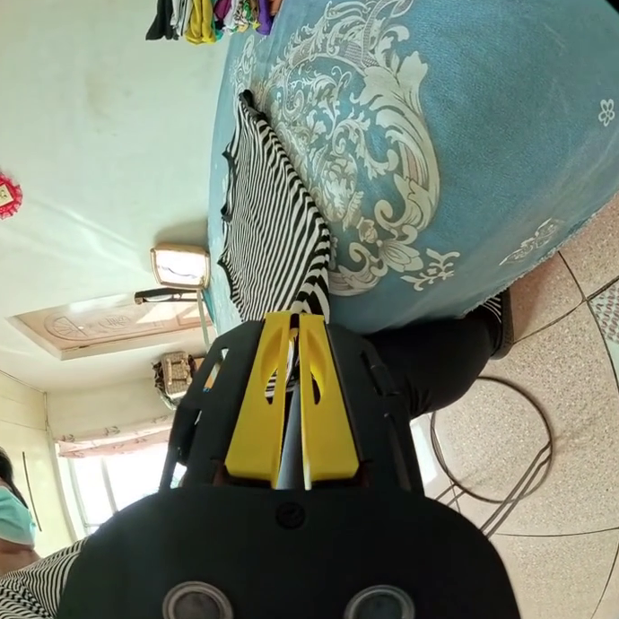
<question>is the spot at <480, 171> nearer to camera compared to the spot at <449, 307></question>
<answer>yes</answer>
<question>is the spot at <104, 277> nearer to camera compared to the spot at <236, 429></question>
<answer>no</answer>
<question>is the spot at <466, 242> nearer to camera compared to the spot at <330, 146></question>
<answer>yes</answer>
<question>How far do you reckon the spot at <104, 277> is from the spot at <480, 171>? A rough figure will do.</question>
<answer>66 in</answer>
